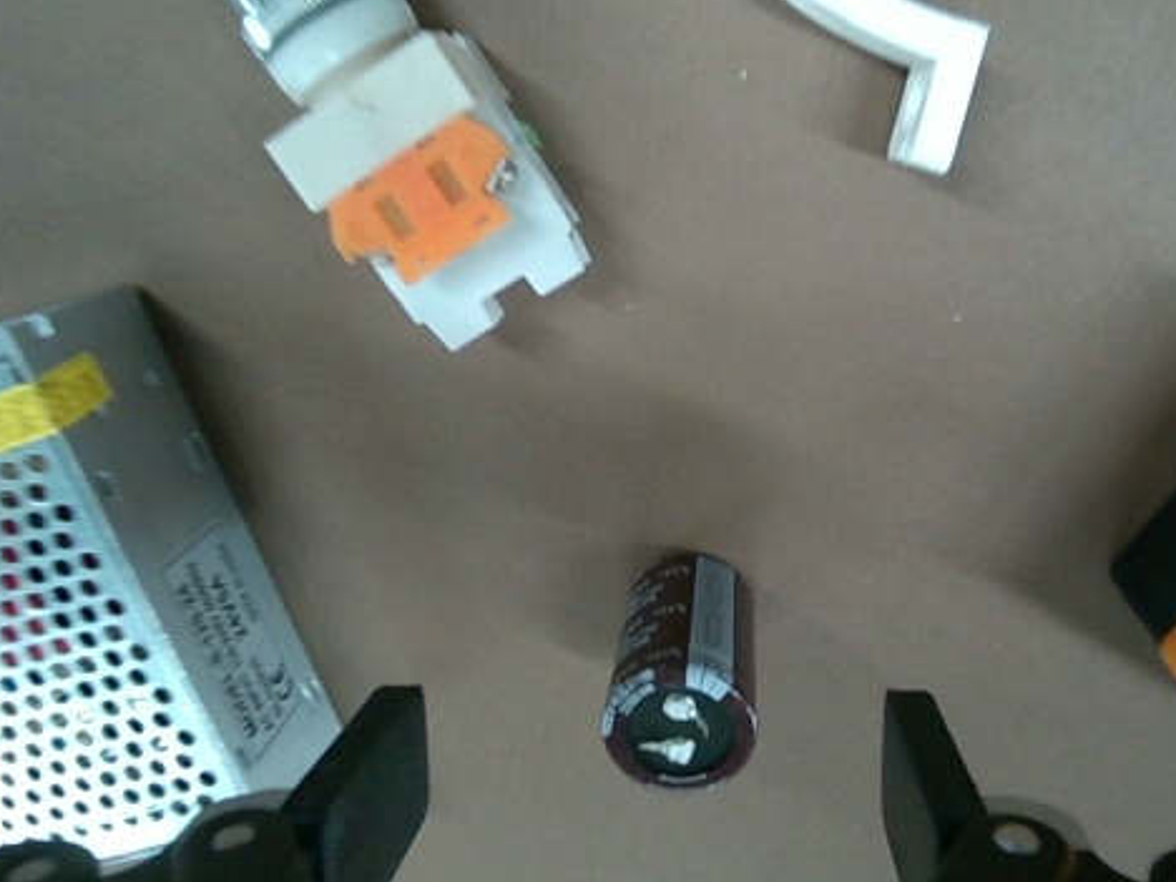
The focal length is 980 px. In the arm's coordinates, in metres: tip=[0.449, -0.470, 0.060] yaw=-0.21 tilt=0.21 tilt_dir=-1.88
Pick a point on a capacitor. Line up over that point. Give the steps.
Capacitor: at (682, 669)
Spot straight below the gripper: (660, 700)
Error right in the picture ≈ 0.004 m
Error up in the picture ≈ 0.005 m
Picture right, in the arm's axes = (cos(yaw), sin(yaw)) = (cos(-0.21), sin(-0.21)) = (0.978, -0.208)
Picture up, in the arm's axes = (-sin(yaw), cos(yaw)) = (0.208, 0.978)
Move = error right × picture right + error up × picture up = 0.004 × (0.978, -0.208) + 0.005 × (0.208, 0.978) = (0.005, 0.004) m
New position = tip + move = (0.449, -0.470) + (0.005, 0.004) = (0.454, -0.466) m
Distance to move = √(0.005² + 0.004²) = 0.006 m
Lined up already (within 0.02 m)? 0.006 < 0.02, so yes
